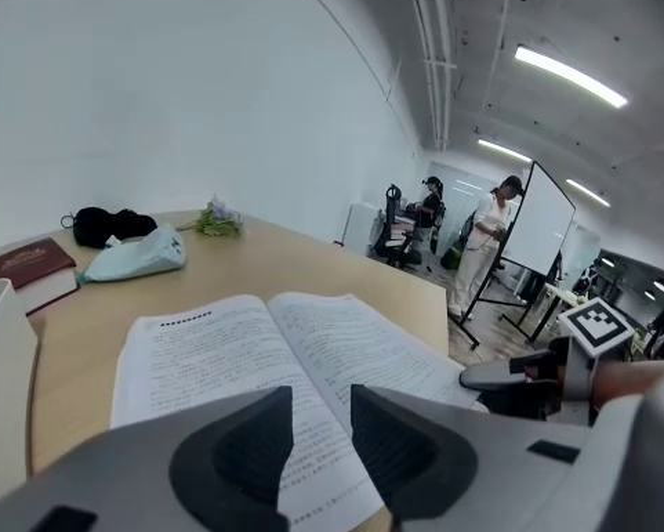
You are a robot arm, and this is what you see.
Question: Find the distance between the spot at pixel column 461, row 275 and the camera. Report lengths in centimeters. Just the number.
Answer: 220.9

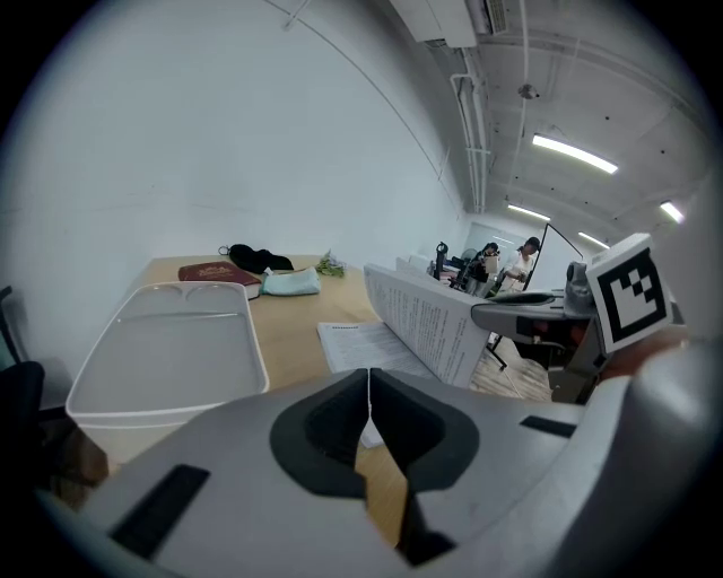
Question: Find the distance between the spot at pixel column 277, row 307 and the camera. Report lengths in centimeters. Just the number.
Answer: 39.5

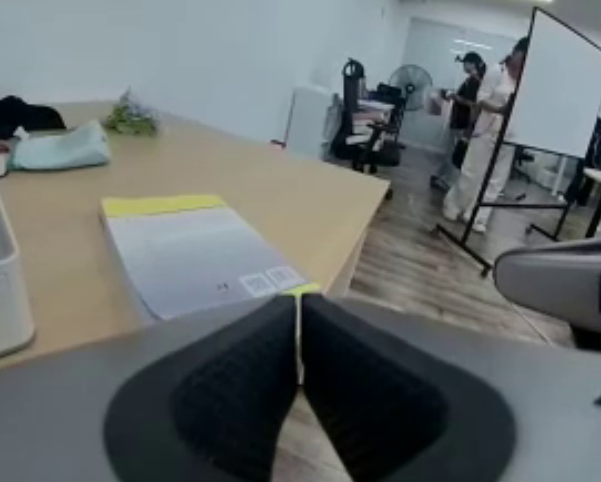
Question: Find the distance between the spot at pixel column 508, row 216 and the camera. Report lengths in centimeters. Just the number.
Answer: 315.6

